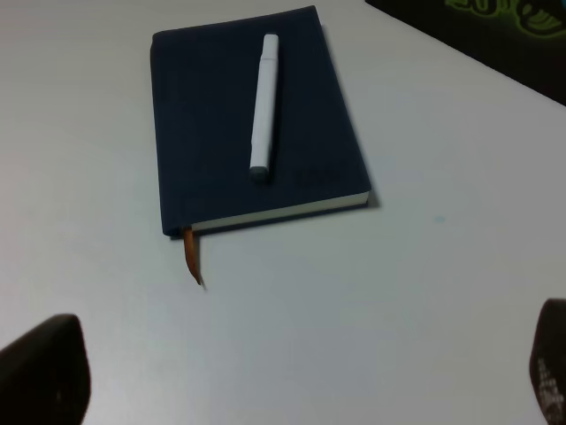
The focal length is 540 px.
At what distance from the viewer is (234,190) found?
0.401 metres

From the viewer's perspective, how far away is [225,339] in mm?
358

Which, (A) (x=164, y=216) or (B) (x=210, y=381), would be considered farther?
(A) (x=164, y=216)

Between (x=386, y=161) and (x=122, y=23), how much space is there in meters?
0.297

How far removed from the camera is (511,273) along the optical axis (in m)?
0.375

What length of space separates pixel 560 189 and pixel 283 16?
28.1 cm

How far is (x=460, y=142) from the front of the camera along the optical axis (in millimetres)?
436

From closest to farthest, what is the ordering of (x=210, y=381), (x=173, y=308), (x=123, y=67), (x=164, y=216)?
(x=210, y=381) < (x=173, y=308) < (x=164, y=216) < (x=123, y=67)

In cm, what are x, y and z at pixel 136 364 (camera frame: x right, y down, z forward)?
(-9.5, 10.0, 35.2)

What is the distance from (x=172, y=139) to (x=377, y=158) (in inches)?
6.50

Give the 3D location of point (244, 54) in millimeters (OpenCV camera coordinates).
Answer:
(-34, -138, 480)

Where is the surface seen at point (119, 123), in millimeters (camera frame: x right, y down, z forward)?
(-139, -73, 463)

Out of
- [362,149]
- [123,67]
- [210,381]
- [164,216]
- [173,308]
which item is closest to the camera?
[210,381]

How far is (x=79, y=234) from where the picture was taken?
40.6 centimetres

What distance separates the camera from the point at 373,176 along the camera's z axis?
1.385 feet

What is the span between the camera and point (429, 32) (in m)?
0.505

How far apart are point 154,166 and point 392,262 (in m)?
0.203

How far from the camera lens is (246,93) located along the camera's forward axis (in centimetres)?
45.5

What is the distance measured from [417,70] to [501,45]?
7.8cm

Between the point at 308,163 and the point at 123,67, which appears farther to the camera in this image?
the point at 123,67

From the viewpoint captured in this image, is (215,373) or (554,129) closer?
(215,373)

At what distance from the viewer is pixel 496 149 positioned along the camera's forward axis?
431mm

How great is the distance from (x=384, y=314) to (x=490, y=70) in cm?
25.2
